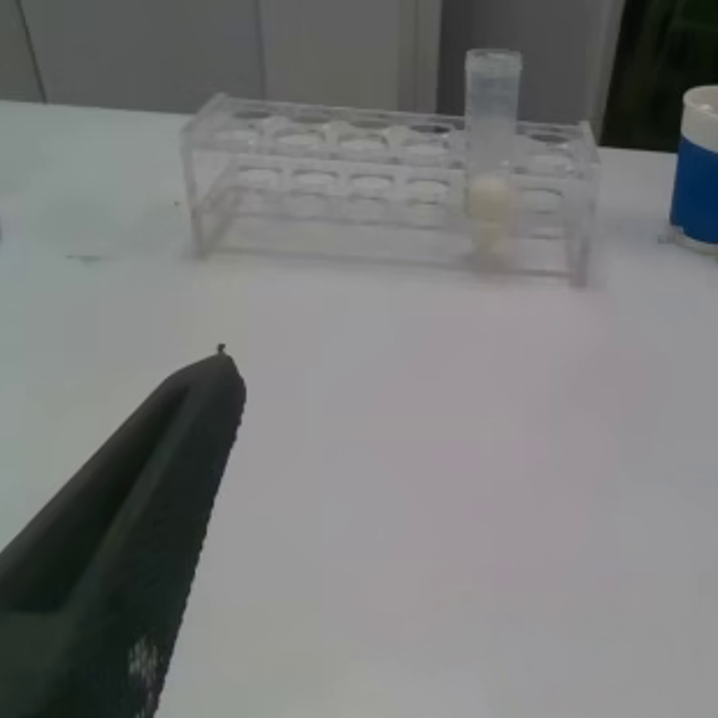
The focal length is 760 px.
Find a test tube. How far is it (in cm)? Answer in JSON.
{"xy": [496, 66], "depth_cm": 40.4}
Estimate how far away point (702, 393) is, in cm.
38.2
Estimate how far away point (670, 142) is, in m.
2.508
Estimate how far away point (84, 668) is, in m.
0.071
